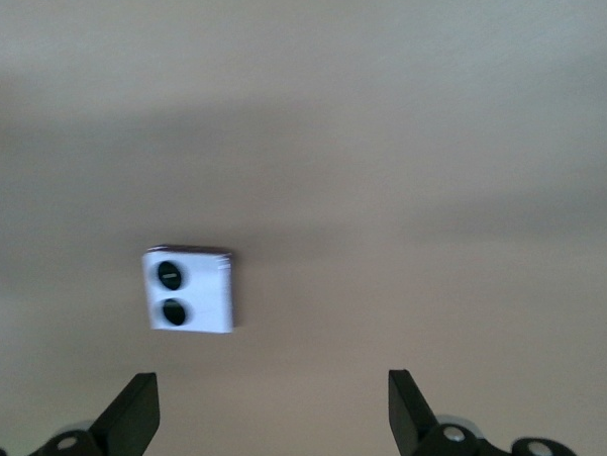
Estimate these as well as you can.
Q: How far off is the surface at x=69, y=328 from the surface at x=412, y=449? A rough figure will do. Spell it out.
A: four hundred eleven millimetres
Q: What distance separates the surface at x=482, y=376 from the camera? A rough figure will do. Spell it out.
A: three hundred eighty-eight millimetres
Q: The surface at x=69, y=328 vs the surface at x=438, y=196: is the first one nearer the camera?
A: no
Q: From this vantage point, how far off is the surface at x=412, y=449? A rough figure will do. Spell it out.
A: one hundred twelve millimetres
Q: depth of the surface at x=172, y=234
A rough figure will do. Spell it out.
A: three hundred sixty millimetres
Q: Give me the range from the camera to the surface at x=497, y=210. A rough figure will do. Spell it out.
A: three hundred twenty-seven millimetres
